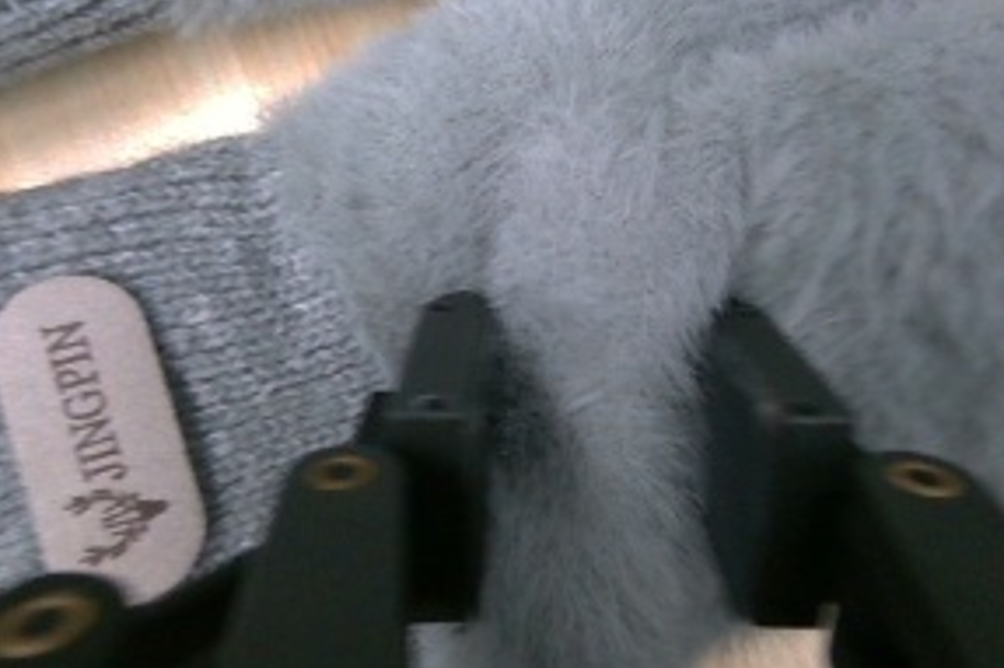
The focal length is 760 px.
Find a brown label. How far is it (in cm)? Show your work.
Pixel: (92, 428)
Edges: (18, 462), (176, 417)
Size in the image = √((176 - 18)² + (462 - 417)²) = 164 px
True size ≈ 2.6 cm
Distance = focal length · true size / size in the image = 760 · 2.6 / 164 = 12.0 cm
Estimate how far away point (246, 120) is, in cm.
12.1
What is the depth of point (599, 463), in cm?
8.8
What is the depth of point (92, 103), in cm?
12.1
